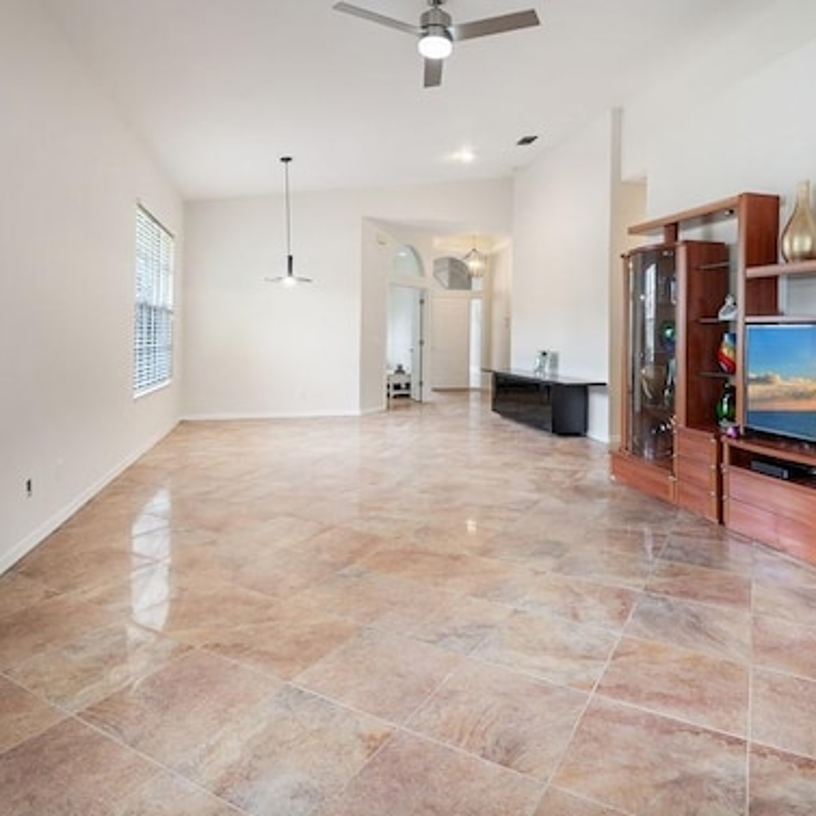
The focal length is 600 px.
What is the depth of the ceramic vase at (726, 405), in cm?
410.5
